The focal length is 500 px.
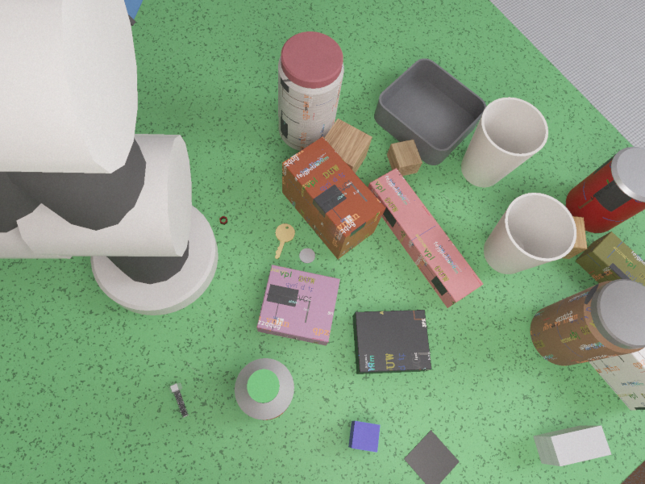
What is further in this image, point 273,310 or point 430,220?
point 430,220

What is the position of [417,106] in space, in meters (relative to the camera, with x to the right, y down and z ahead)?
(0.138, -0.196, 0.724)

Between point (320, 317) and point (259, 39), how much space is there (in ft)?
1.429

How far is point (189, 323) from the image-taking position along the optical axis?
1.953ft

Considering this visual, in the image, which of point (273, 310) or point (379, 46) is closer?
point (273, 310)

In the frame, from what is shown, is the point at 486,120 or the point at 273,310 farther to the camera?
the point at 486,120

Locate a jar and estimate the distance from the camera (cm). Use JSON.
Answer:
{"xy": [592, 324], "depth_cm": 50.3}

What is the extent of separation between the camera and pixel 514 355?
614 mm

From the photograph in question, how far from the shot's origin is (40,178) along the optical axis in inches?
11.77

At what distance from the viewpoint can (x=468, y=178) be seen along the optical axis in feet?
2.250

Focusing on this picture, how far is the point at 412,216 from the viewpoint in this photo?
0.629 m

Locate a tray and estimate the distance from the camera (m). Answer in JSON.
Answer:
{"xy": [429, 110], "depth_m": 0.724}

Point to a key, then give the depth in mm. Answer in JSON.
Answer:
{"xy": [284, 236], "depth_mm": 639}

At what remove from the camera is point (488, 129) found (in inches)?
26.05

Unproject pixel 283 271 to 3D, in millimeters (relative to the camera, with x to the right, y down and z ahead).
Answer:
(-47, 35, 596)

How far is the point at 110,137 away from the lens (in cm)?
26.4

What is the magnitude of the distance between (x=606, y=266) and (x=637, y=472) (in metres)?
0.646

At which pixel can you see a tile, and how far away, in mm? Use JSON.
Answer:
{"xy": [431, 459], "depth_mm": 563}

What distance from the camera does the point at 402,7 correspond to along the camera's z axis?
0.790 meters

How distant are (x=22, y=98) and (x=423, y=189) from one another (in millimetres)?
539

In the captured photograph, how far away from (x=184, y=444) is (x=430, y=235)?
14.85 inches
